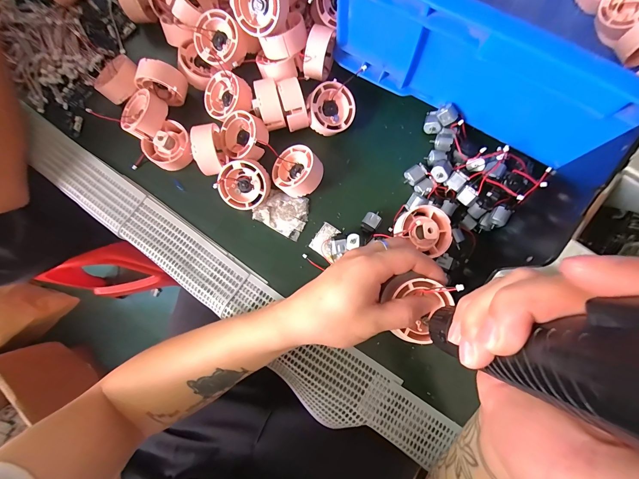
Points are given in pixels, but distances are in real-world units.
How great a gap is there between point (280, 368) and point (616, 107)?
1.235 feet

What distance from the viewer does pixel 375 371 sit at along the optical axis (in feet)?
1.072

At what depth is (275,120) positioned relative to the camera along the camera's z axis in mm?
342

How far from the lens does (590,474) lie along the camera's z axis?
9.9 centimetres

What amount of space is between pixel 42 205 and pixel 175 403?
1.228ft

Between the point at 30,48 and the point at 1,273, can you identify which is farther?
the point at 1,273

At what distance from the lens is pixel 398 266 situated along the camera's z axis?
9.46 inches

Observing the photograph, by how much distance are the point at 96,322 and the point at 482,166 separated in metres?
1.367

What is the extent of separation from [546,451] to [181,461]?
441 mm

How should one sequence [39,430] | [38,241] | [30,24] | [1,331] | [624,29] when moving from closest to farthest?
1. [39,430]
2. [624,29]
3. [30,24]
4. [38,241]
5. [1,331]

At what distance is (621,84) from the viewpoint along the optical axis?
0.216 m

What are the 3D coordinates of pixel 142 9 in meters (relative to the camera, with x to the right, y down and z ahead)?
(-0.228, -0.297, 0.384)

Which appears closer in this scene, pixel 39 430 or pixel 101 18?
pixel 39 430

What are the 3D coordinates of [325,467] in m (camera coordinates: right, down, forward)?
(0.008, 0.302, 0.394)

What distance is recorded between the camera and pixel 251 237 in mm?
362

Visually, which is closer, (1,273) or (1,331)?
(1,273)

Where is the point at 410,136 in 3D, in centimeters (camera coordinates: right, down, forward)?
(11.2, -12.6, 36.4)

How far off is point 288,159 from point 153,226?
186mm

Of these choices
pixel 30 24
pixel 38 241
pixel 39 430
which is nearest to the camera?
pixel 39 430

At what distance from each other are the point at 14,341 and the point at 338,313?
114.4 cm

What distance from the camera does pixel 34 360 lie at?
823 millimetres

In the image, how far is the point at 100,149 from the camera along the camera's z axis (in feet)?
1.248

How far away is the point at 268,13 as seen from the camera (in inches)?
12.44
